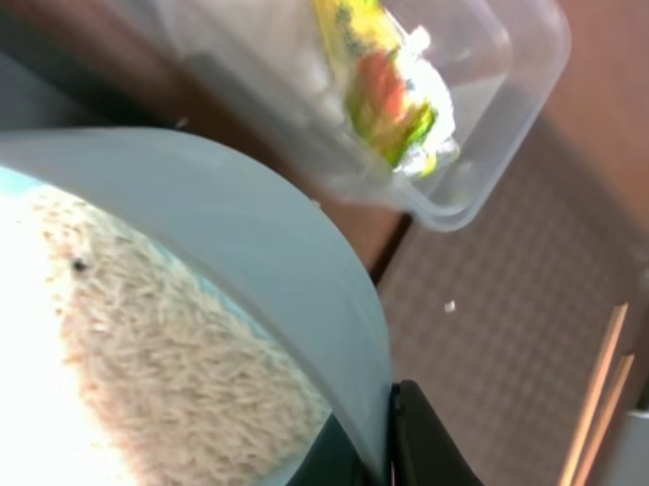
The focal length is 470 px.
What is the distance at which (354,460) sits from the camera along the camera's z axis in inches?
2.45

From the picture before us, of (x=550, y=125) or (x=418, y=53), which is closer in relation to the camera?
(x=418, y=53)

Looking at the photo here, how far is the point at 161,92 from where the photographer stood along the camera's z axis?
0.794 ft

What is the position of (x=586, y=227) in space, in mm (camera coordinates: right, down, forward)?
(225, -13, 377)

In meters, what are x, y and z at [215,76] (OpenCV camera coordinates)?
(-0.054, -0.083, 0.241)

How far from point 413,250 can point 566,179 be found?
16.0 cm

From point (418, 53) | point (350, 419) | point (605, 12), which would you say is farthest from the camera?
point (605, 12)

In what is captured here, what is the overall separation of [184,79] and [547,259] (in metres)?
0.291

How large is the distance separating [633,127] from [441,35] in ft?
0.841

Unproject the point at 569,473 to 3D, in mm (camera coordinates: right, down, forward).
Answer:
(213, 202, 384)

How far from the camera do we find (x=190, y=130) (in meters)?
0.248

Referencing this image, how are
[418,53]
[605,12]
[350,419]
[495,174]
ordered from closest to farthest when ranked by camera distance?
[350,419]
[495,174]
[418,53]
[605,12]

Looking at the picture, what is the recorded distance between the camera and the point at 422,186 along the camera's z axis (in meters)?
0.223

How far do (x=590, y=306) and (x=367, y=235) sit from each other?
0.233 m

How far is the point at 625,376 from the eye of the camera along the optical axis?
16.01 inches

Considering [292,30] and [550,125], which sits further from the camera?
[550,125]

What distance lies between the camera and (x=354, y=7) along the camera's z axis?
0.833 feet

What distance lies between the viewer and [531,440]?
0.364 metres

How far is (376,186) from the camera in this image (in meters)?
0.203

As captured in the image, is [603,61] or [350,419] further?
[603,61]

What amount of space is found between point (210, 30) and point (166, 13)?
2.2 centimetres

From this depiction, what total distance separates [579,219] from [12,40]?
388mm

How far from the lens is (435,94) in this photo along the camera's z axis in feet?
0.590
